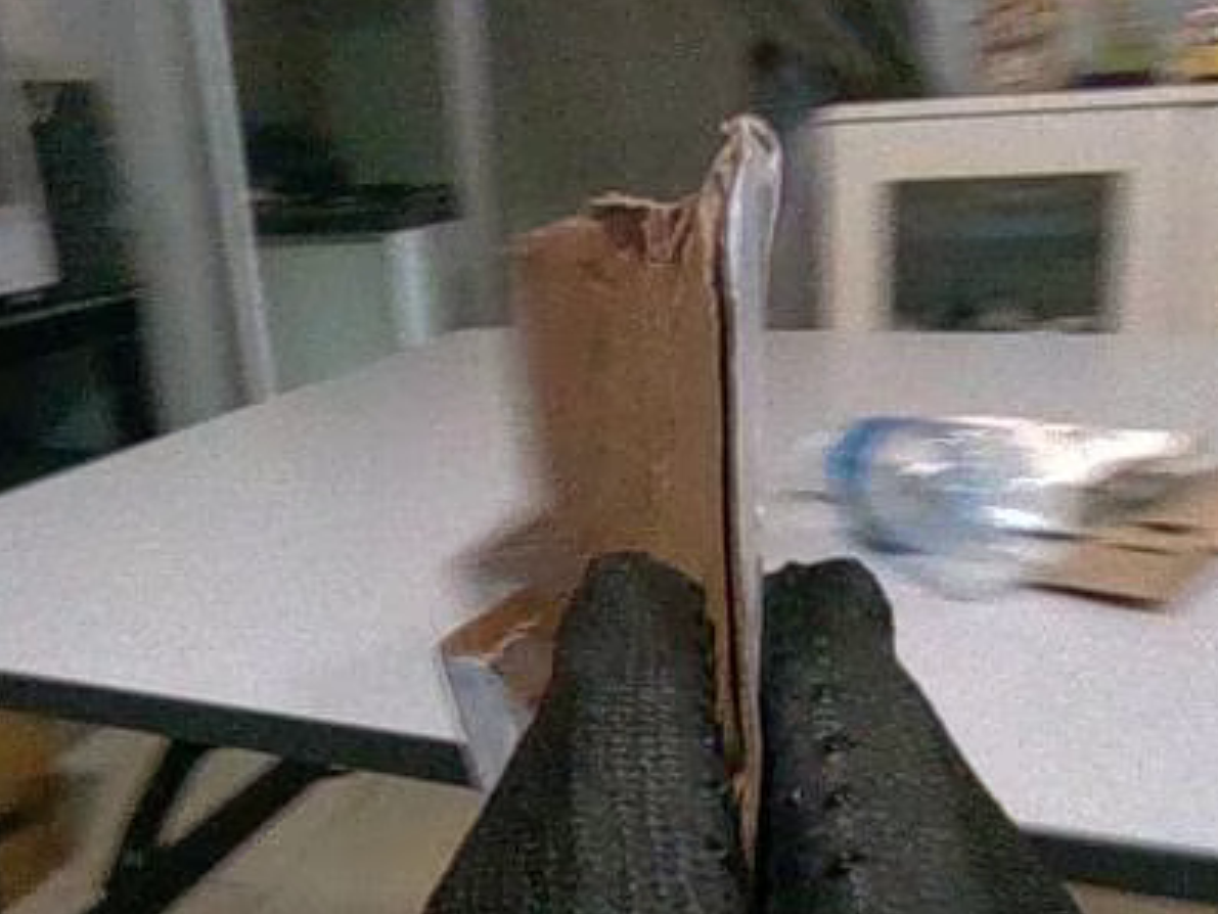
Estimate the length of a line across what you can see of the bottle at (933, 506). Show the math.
Physical size ≈ 6.9 cm
Opposite edges: (834, 496), (1017, 515)
Size in the image = √((1017 − 834)² + (515 − 496)²) = 184 px
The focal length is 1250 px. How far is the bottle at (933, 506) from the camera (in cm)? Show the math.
Depth = focal length × physical size ÷ size in the image = 1250 × 6.9 ÷ 184 = 46.9 cm
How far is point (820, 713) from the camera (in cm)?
7.5
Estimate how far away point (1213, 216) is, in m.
1.190
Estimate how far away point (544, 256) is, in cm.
13.6
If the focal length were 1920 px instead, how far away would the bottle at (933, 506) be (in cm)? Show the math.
Depth = focal length × physical size ÷ size in the image = 1920 × 6.9 ÷ 184 = 72.0 cm
